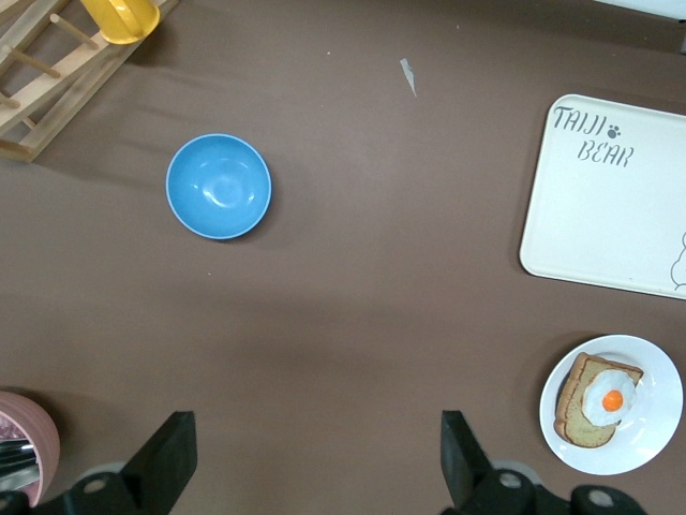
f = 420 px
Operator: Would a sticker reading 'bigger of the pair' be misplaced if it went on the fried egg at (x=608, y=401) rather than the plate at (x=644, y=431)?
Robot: yes
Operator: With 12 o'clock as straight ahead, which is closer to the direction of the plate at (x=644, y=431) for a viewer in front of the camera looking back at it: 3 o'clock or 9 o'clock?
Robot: 9 o'clock
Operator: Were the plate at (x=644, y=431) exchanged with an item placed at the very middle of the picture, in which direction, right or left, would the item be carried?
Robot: right
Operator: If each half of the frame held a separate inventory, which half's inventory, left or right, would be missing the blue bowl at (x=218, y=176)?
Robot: right
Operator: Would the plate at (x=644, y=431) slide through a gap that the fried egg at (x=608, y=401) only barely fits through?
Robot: no
